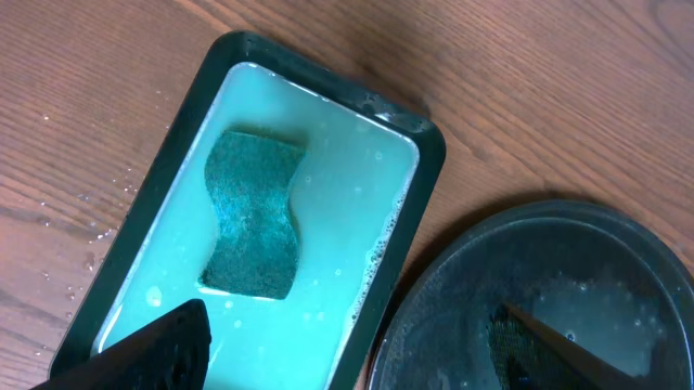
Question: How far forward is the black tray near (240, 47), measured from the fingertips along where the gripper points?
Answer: 21.4 centimeters

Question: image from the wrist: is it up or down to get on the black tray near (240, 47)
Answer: Up

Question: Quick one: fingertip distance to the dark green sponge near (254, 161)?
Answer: 18.6 centimeters

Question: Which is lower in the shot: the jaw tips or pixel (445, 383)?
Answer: Pixel (445, 383)

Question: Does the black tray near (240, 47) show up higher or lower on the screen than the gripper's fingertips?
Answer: Higher

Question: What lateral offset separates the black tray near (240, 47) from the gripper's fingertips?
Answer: Left: 8.2 centimeters

